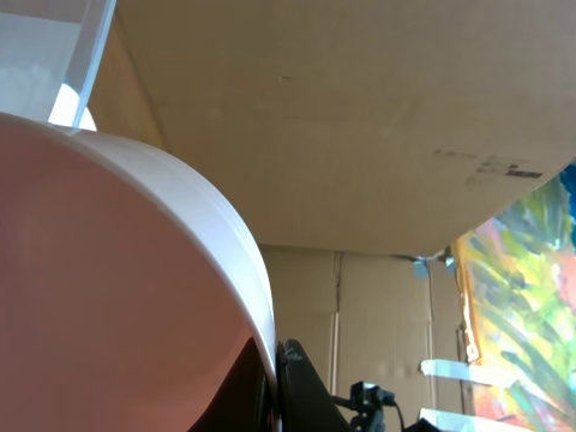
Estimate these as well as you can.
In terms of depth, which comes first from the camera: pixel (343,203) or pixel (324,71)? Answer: pixel (324,71)
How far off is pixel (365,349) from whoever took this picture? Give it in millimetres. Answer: 1101
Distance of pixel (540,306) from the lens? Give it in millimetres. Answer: 1234
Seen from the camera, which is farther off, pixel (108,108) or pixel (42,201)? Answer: pixel (108,108)
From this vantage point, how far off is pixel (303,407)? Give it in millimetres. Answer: 61
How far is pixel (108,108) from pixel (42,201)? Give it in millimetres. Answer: 415
